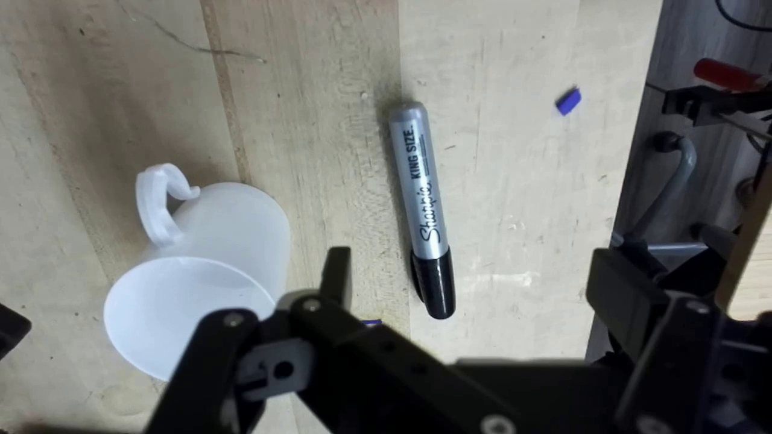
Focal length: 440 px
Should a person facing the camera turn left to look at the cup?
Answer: no
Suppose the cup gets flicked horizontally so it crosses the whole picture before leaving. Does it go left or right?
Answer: right
